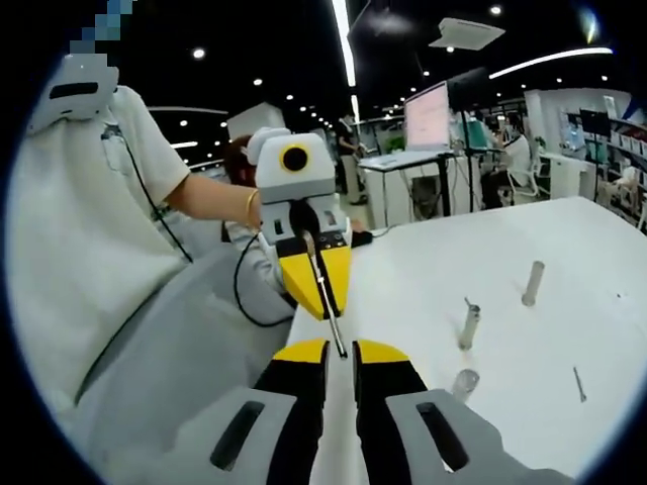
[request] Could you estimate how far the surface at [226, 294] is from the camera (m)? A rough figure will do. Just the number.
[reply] 0.28
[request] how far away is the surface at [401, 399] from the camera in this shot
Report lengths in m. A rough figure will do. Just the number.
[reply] 0.05
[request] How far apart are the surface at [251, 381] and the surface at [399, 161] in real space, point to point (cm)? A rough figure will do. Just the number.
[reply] 67
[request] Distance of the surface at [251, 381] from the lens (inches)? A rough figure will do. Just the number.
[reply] 10
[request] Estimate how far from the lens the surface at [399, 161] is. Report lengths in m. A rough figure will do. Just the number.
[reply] 0.61
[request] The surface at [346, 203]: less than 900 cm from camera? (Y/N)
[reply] Y
